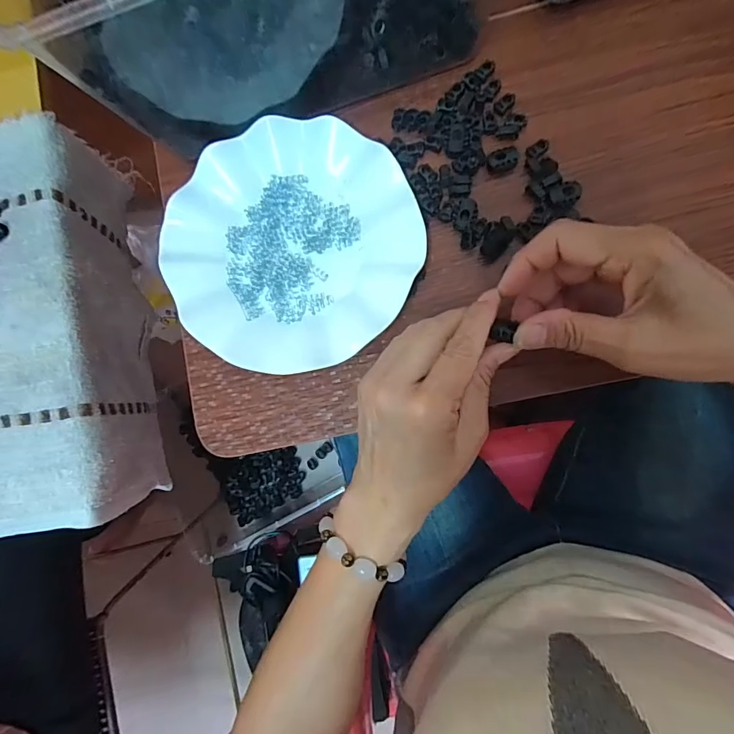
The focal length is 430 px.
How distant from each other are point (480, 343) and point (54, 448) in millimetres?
359

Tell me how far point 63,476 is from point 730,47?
0.604 m

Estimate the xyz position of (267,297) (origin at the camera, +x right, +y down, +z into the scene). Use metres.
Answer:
(-0.074, -0.052, 0.319)

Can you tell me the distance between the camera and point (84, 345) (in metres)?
0.381

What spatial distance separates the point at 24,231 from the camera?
0.382m

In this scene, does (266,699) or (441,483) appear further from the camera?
(266,699)

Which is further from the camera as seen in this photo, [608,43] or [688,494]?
[688,494]

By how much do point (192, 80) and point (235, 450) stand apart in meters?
0.255

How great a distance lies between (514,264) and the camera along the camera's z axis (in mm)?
237

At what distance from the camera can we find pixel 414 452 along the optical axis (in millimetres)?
220

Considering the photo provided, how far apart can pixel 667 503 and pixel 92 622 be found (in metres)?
0.640

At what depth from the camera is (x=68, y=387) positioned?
36.8 centimetres

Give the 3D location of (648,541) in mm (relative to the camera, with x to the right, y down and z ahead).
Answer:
(257, 159, 389)

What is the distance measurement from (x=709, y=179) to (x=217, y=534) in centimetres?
83.3

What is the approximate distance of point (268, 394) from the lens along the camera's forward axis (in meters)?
0.323

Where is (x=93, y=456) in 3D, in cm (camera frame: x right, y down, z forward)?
(-23.4, 7.6, 36.5)

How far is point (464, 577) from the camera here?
39.3cm

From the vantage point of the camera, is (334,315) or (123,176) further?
(123,176)

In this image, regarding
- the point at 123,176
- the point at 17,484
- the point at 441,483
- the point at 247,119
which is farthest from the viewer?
the point at 123,176

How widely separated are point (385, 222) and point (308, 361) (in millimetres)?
115

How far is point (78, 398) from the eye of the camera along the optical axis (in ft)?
1.212

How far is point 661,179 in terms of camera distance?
298 mm

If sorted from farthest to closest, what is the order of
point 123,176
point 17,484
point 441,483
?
point 123,176, point 17,484, point 441,483
